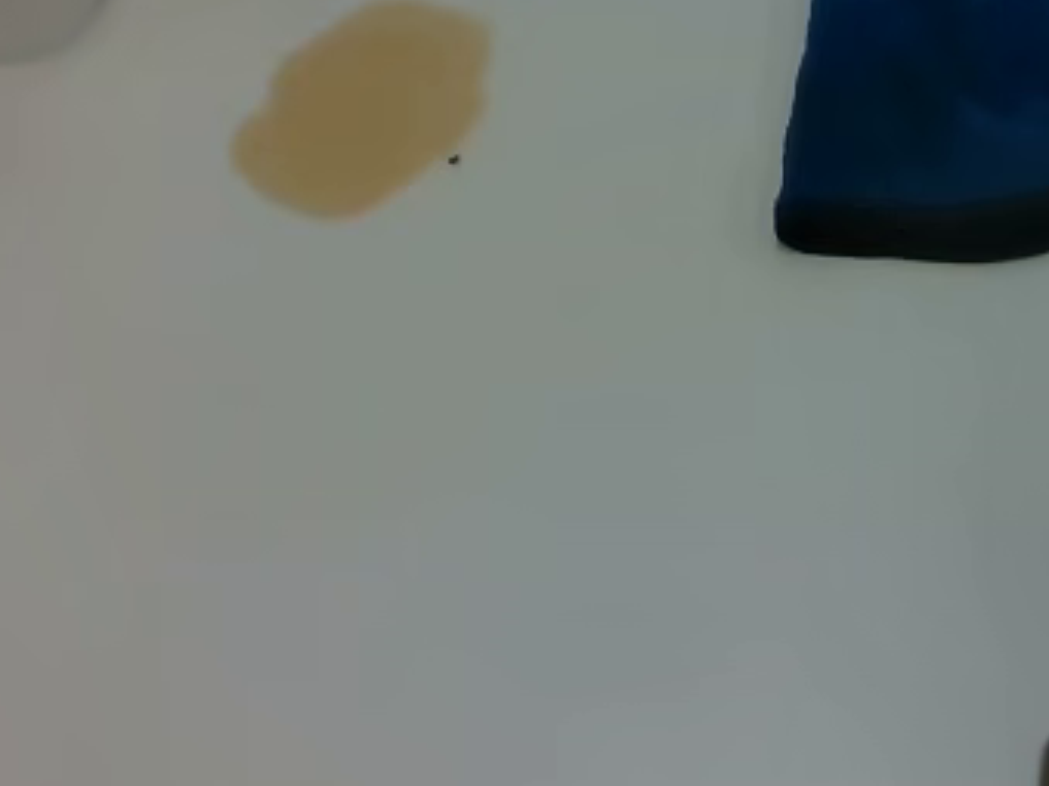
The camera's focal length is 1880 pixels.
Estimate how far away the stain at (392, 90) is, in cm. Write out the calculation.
Physical size ≈ 9.4 cm
Opposite edges: (251, 183), (487, 29)
Apparent size = sqrt((487 - 251)^2 + (183 - 29)^2) = 282 px
Depth = focal length * physical size / apparent size = 1880 * 9.4 / 282 = 62.7 cm
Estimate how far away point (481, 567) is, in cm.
52.6
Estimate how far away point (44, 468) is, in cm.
55.2
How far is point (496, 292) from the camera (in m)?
0.58
